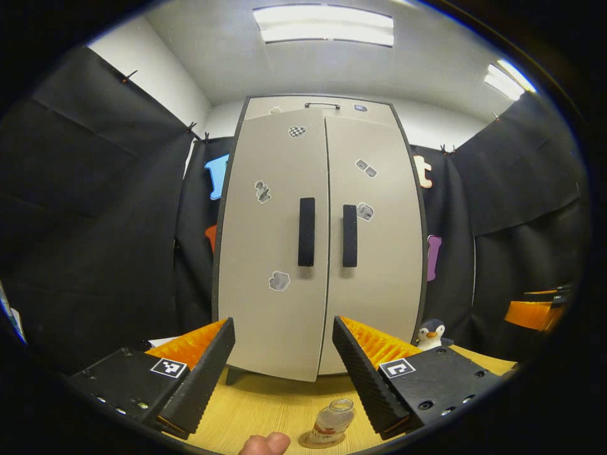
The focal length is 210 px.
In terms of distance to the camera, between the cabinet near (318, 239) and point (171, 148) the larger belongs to point (171, 148).
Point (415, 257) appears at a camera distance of 44 cm.
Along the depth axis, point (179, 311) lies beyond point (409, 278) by 39 cm.
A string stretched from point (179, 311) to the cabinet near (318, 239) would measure 90 cm.
